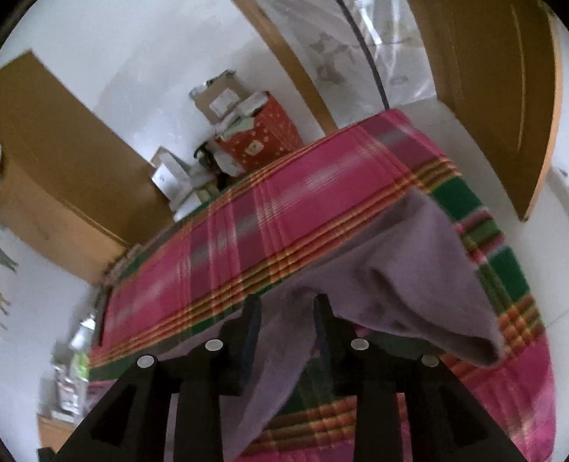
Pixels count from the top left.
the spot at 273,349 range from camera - 12.3 centimeters
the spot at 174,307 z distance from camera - 25.7 centimeters
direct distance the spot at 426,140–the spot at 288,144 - 83.2 centimeters
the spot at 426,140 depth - 19.0 centimeters
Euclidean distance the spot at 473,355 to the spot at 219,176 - 128.8 centimeters
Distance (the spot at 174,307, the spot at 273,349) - 19.0 centimeters
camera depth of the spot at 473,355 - 8.2 centimeters
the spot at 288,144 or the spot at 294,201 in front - The spot at 294,201
